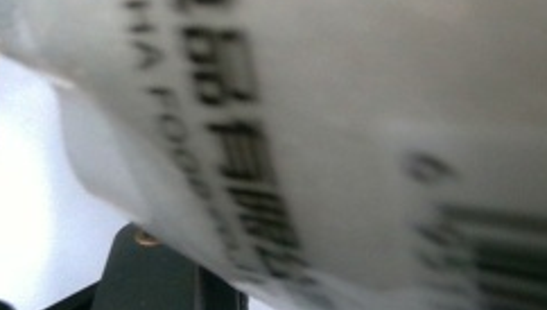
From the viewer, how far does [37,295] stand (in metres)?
0.16

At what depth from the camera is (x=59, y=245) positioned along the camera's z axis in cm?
16.9

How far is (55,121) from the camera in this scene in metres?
0.20

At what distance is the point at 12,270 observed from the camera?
16.6 cm

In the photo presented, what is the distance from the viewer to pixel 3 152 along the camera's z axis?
0.635 ft

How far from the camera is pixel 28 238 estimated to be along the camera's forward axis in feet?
0.56

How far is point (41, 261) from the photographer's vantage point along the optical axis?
0.547 feet
